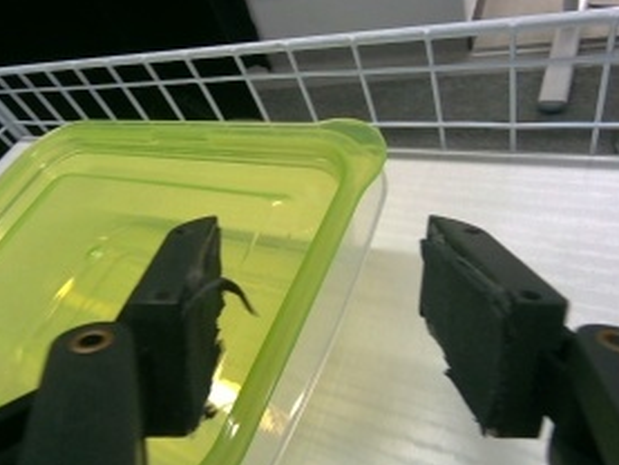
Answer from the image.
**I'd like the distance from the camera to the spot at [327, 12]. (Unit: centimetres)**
About 161.7cm.

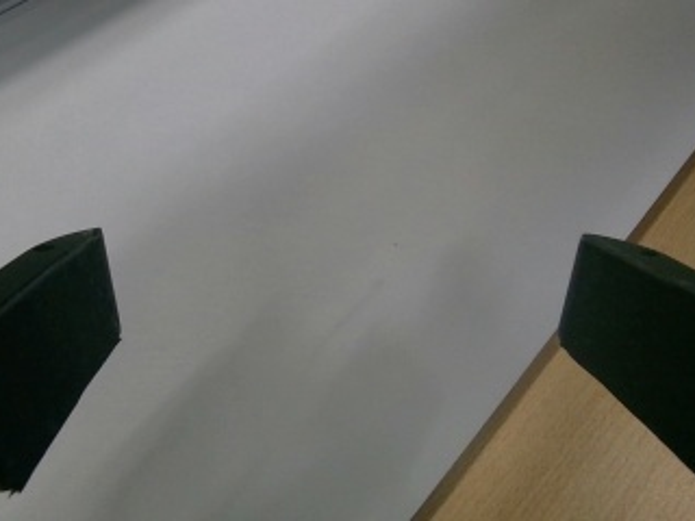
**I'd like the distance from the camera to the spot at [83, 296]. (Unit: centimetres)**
About 8.0cm.

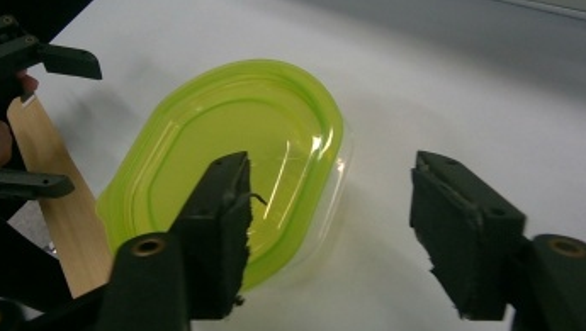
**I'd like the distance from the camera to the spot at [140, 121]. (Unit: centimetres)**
About 29.3cm.

